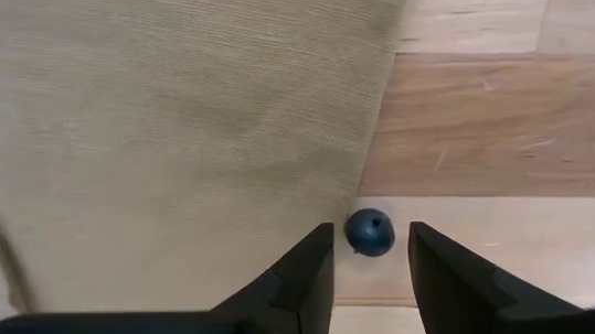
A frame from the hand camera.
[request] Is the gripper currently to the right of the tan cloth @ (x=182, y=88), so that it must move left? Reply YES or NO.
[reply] YES
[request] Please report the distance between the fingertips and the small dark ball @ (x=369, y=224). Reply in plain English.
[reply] Right now, the small dark ball @ (x=369, y=224) is 0.2 in from the gripper tips.
